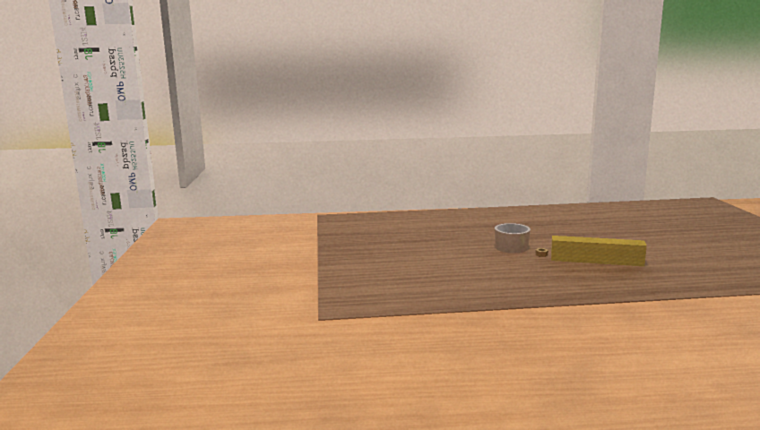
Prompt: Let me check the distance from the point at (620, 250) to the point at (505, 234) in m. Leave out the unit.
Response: 0.130

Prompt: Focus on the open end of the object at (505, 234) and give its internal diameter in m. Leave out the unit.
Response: 0.037

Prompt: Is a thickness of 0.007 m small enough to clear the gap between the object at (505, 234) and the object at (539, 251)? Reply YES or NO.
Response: YES

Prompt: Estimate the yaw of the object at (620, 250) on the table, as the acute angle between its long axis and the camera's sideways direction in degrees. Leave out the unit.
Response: 14

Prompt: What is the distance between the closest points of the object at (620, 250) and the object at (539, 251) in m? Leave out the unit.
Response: 0.003

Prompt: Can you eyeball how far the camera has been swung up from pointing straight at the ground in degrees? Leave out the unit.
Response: 74

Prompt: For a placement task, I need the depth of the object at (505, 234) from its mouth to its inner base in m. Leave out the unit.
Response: 0.023

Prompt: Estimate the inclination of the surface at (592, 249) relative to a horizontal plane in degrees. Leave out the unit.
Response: 90

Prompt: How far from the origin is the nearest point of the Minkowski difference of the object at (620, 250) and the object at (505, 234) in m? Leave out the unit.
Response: 0.029

